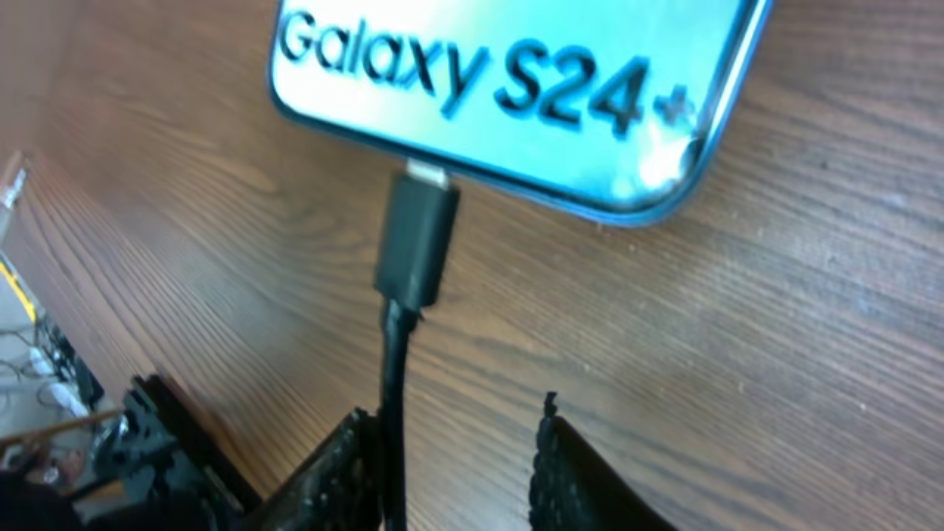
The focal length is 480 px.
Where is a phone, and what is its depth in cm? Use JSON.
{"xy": [555, 96], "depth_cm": 6.0}
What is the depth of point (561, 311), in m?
0.25
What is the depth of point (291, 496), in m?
0.06
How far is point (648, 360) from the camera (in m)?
0.23
